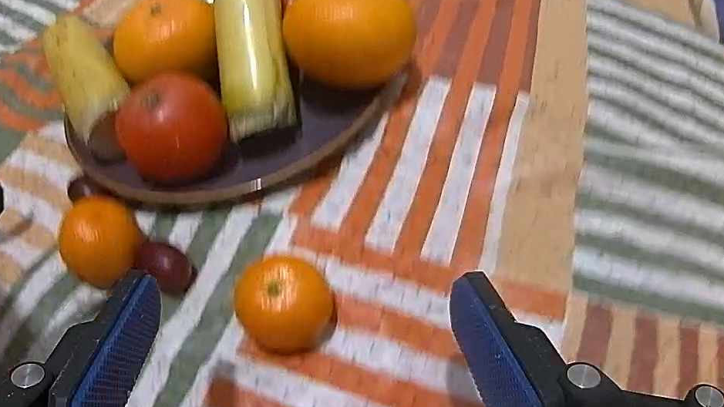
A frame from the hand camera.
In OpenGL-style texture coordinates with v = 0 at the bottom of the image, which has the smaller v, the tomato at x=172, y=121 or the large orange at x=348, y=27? the tomato
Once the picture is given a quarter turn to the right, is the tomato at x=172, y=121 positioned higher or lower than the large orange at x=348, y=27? higher
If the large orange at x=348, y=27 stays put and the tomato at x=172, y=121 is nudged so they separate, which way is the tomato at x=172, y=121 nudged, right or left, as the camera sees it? left
